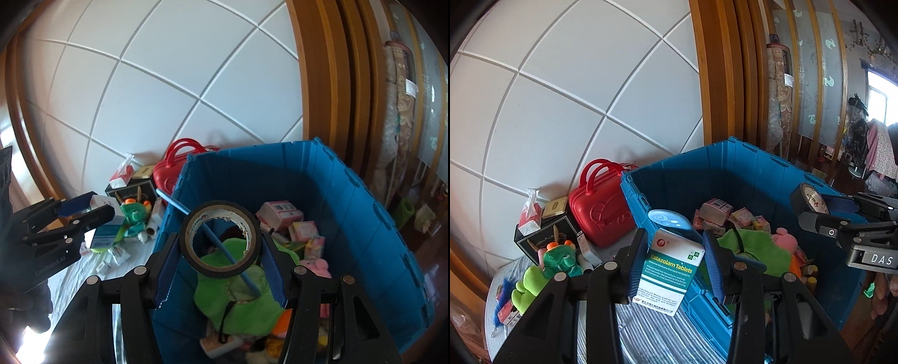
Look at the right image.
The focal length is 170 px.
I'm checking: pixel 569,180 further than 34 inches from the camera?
No
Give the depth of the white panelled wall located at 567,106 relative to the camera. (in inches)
Around 18.8 inches.
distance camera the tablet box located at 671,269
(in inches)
The tablet box located at 671,269 sits about 4.2 inches away.
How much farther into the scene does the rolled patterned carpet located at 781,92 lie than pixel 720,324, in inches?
Close to 29.1 inches.
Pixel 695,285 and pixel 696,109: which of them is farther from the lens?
Pixel 696,109 is more distant.
